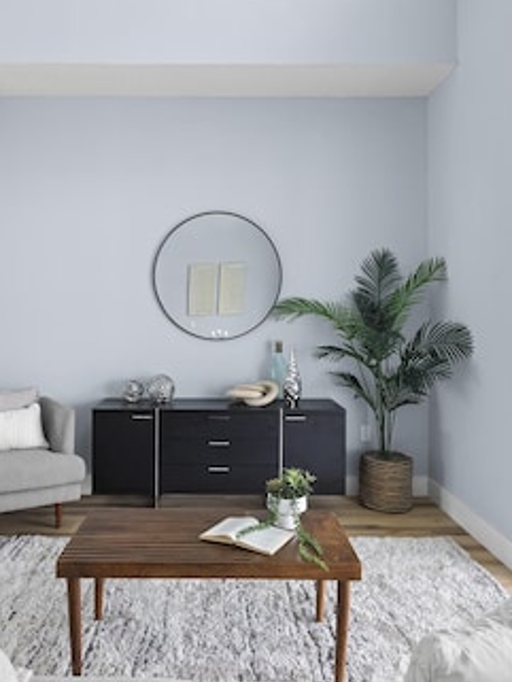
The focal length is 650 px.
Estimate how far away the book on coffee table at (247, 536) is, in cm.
236.3
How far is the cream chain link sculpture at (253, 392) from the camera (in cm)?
410.2
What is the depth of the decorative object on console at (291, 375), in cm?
424.6
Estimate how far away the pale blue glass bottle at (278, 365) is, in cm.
428.5
